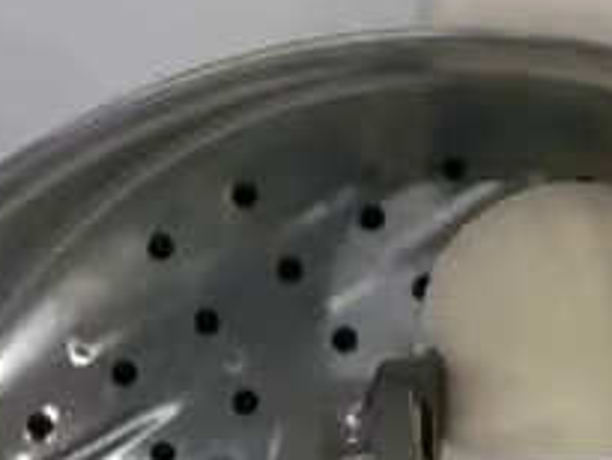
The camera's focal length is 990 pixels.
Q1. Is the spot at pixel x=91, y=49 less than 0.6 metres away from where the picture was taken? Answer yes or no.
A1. yes

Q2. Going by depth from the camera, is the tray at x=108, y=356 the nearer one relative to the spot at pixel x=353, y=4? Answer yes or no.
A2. yes

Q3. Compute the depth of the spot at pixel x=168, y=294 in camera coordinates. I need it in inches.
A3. Approximately 11 inches.

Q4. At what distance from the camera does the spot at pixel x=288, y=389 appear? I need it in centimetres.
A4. 27 centimetres, roughly.

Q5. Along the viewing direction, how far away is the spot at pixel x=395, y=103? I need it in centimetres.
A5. Maybe 25 centimetres.

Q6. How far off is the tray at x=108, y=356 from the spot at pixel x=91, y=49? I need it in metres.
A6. Estimated: 0.18 metres.

